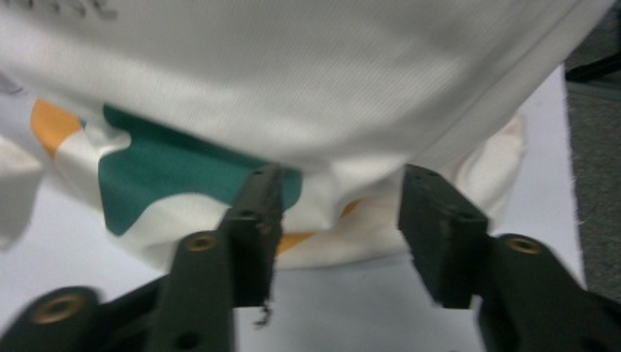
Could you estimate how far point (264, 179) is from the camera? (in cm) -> 9.4 centimeters.
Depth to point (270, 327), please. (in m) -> 0.150 meters.
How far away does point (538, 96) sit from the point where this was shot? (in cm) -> 22.5 centimeters.
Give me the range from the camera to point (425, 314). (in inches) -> 5.8 inches.
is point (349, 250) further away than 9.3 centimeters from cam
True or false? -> True.
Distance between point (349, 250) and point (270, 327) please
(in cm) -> 5.4 centimeters.
